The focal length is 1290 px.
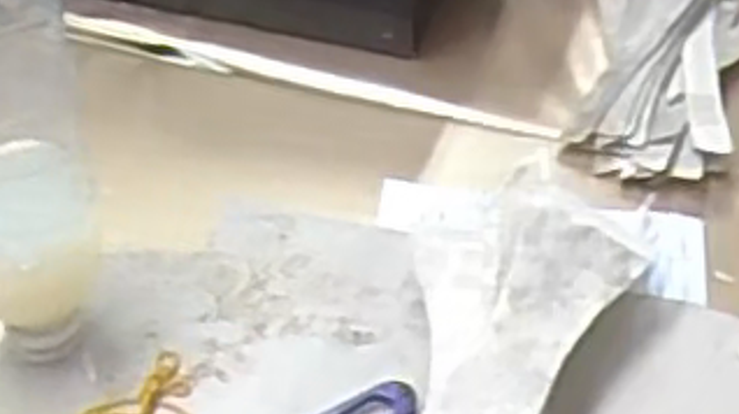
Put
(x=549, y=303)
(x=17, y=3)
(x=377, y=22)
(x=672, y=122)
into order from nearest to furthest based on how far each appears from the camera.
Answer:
(x=17, y=3) → (x=549, y=303) → (x=672, y=122) → (x=377, y=22)

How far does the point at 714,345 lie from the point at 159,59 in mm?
337

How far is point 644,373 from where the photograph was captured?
538 mm

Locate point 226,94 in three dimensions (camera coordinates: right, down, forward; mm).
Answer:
(-76, -60, 693)

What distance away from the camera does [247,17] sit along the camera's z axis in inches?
28.34

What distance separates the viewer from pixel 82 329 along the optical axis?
0.553 meters

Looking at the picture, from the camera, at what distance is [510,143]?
2.147 feet

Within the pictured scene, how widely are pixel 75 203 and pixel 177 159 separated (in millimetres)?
151

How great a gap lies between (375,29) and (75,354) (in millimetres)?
259

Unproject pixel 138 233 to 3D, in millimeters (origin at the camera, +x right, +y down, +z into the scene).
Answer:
(-107, 12, 598)

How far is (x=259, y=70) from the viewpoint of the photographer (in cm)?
70.7

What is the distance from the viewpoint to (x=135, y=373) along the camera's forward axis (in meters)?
0.535

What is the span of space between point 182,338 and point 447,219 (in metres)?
0.135

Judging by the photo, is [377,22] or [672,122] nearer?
[672,122]

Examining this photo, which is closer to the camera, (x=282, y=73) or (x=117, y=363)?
(x=117, y=363)

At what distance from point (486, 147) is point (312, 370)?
0.570 feet

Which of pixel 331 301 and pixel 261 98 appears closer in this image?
pixel 331 301

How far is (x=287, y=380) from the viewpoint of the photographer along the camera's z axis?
0.536 meters

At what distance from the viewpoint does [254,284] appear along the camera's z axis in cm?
57.4

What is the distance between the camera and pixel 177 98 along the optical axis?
0.686 metres

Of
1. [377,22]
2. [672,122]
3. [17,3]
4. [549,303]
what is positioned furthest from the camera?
[377,22]

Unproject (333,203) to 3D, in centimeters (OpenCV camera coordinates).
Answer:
(-1.7, -0.2, 61.9)

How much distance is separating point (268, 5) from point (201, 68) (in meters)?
0.051
